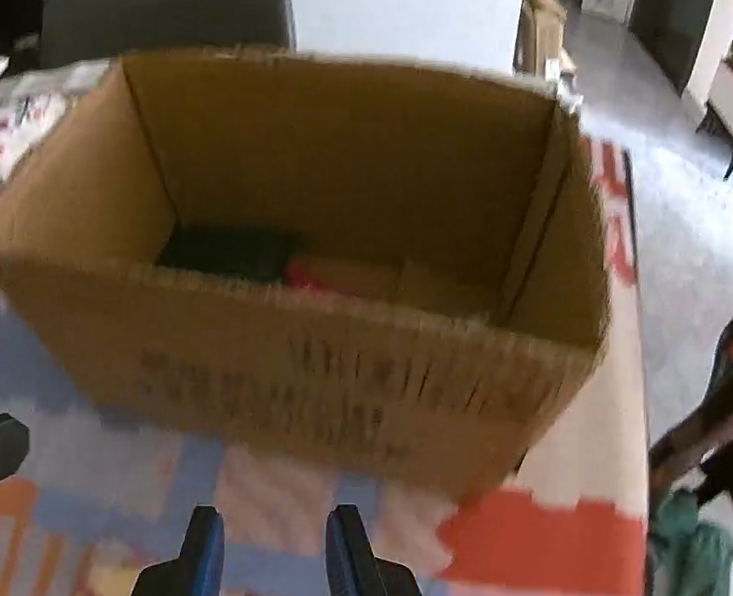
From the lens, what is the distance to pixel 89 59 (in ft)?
1.963

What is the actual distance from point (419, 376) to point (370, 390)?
0.022 meters

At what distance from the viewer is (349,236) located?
12.76 inches

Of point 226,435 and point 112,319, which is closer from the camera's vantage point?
point 112,319

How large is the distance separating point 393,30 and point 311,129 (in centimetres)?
116.5

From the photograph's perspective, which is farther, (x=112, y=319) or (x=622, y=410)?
(x=622, y=410)

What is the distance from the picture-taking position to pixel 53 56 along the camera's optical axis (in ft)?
1.955

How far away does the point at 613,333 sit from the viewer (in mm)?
331

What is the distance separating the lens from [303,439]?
23.1 centimetres

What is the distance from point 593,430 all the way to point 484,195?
0.485ft

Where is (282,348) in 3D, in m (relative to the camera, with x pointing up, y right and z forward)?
(-0.016, -0.027, 0.166)

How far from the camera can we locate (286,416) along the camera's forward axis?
0.213 m

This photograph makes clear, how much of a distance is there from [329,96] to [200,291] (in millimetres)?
145

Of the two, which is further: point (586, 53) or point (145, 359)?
point (586, 53)

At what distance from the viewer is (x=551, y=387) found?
0.483 feet

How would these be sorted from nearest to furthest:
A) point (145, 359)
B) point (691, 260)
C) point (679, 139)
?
point (145, 359)
point (691, 260)
point (679, 139)

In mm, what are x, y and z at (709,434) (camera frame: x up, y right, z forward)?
(-90, 272, 333)

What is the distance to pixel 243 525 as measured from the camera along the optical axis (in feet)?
0.794

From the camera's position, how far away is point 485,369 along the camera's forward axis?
14.9 cm

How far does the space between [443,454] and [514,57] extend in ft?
4.669

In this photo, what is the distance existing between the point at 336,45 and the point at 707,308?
127.6 centimetres

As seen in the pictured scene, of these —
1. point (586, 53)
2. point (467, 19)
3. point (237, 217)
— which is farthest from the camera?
point (586, 53)

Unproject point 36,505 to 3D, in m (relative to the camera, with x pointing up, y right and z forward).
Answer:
(-0.115, -0.186, 0.237)
